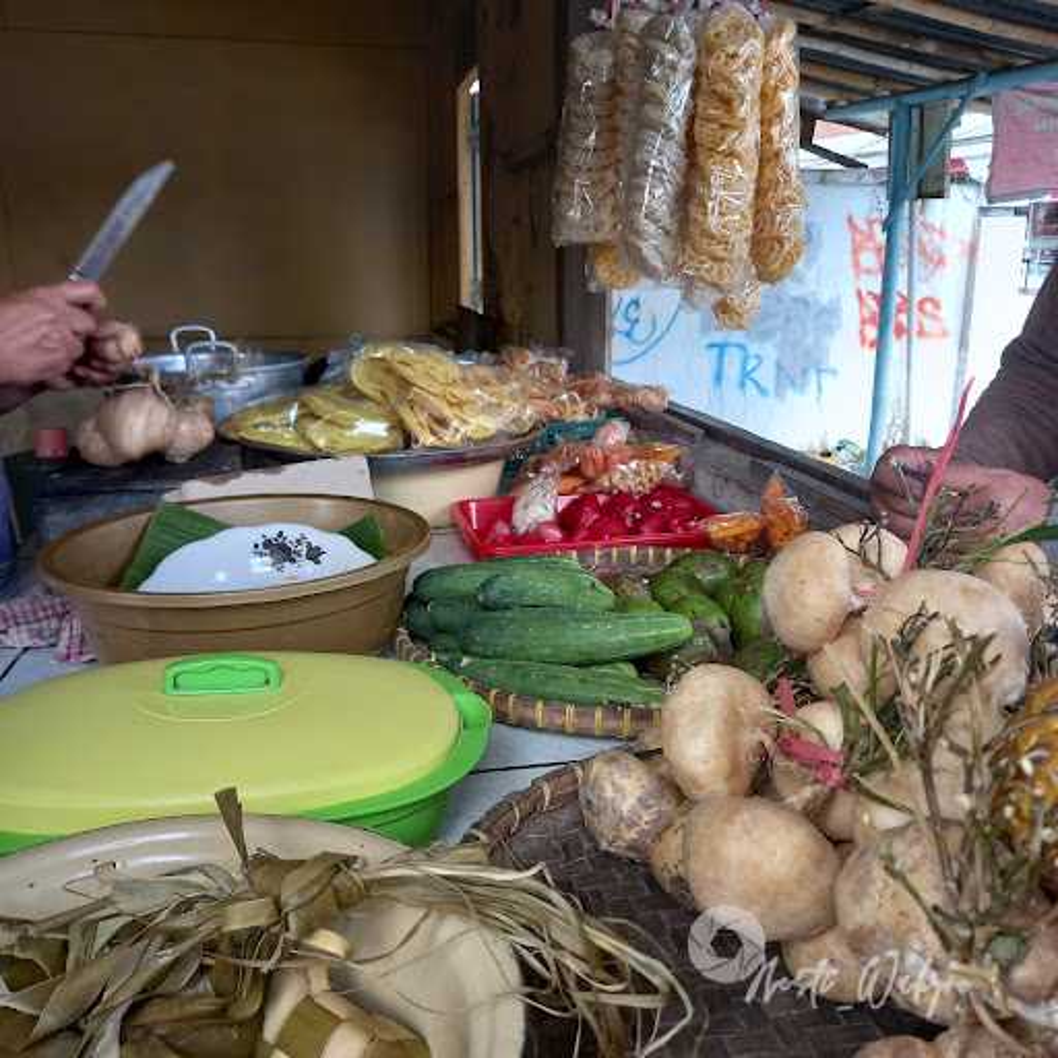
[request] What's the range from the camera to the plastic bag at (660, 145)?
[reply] 1.73 metres
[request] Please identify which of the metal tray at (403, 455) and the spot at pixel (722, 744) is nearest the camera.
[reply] The spot at pixel (722, 744)
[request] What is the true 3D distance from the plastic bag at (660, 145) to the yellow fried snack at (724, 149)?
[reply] 0.08 metres
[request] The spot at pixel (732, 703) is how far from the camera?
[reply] 1.07 metres
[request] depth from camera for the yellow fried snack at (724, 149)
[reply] 1.70 metres
